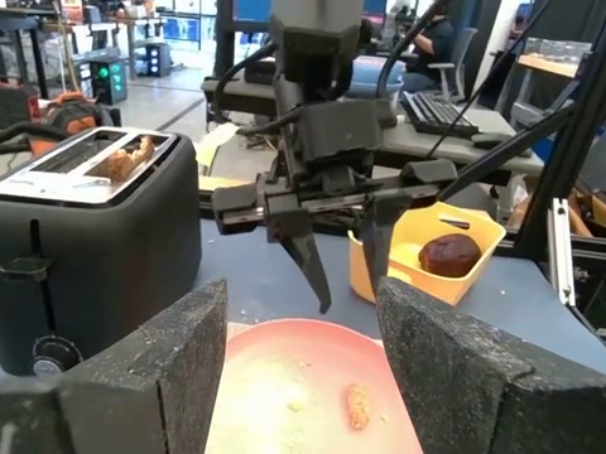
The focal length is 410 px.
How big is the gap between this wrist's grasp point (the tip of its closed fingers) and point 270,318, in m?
0.36

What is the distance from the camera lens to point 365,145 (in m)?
0.28

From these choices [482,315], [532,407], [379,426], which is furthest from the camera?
[482,315]

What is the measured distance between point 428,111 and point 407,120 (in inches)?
2.69

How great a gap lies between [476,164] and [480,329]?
59.7cm

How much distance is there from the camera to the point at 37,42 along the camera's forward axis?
3.37 meters

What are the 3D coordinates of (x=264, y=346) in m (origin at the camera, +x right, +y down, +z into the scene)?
(-0.039, 0.118, 0.400)

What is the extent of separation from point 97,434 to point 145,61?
5469 mm

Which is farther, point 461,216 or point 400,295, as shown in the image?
point 461,216

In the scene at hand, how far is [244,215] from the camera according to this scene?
1.054 ft

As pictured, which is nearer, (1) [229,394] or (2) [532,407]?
(2) [532,407]

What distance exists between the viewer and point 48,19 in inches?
134.95

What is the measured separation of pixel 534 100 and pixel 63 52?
3753 mm

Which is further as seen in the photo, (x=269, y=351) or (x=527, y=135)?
(x=527, y=135)

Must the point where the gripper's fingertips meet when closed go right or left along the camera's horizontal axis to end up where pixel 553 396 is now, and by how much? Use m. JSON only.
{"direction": "right", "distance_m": 0.030}

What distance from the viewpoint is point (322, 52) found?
288 mm

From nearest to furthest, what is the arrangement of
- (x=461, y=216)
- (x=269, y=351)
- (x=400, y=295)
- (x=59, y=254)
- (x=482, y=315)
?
(x=400, y=295) < (x=59, y=254) < (x=269, y=351) < (x=482, y=315) < (x=461, y=216)

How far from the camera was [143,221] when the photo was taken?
0.30 m

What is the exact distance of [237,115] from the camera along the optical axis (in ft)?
3.48

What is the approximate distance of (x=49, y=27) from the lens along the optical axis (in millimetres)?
3458

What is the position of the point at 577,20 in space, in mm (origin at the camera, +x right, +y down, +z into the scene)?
(1675, -1265, 2649)

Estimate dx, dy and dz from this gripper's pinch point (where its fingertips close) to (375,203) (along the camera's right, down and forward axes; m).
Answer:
(0.052, -0.037, 0.196)

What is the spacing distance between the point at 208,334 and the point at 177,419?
0.02m

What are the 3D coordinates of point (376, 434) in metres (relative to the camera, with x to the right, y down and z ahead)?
(0.059, 0.167, 0.331)

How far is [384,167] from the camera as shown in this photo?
99.1 centimetres

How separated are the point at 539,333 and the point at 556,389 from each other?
0.52m

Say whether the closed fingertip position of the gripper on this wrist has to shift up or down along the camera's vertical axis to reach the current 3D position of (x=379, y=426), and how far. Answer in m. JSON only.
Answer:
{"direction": "down", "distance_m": 0.143}
